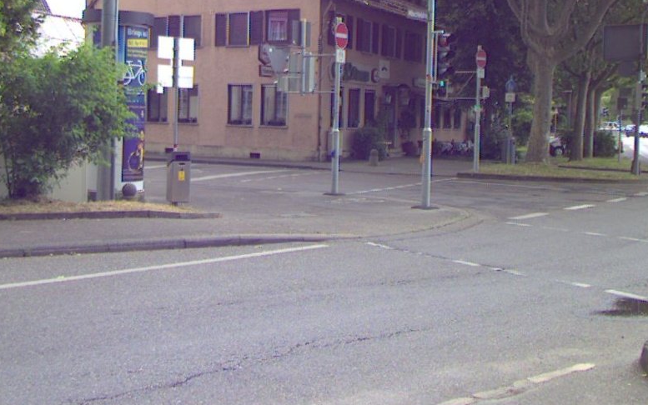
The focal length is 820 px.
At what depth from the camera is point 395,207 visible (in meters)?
15.4

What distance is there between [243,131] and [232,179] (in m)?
12.3

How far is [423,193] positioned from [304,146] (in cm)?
1390

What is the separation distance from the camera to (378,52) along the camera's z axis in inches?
1484

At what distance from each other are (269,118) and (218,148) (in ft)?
9.14

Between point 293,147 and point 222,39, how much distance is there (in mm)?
5545

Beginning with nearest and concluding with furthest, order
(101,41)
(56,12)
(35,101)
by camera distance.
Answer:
(35,101), (101,41), (56,12)

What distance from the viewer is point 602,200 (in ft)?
60.6

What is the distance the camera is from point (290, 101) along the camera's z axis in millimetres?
32841

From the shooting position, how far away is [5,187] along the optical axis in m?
11.7

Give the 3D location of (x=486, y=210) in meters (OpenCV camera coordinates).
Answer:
(2.93, 0.11, 15.57)

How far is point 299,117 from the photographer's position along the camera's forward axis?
107 ft

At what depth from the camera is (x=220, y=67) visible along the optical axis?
34.2m

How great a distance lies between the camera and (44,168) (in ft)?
37.6

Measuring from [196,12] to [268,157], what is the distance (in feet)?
26.2

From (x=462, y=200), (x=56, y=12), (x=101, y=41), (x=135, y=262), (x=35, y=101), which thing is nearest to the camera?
(x=135, y=262)

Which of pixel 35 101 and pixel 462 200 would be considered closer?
pixel 35 101

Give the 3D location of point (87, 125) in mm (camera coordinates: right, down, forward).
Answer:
(-3591, -1115, 12068)

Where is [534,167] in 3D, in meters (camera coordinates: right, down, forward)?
(6.58, -1.12, 27.05)

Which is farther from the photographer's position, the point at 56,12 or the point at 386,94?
the point at 56,12

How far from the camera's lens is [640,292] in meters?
8.36

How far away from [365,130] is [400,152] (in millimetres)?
1964
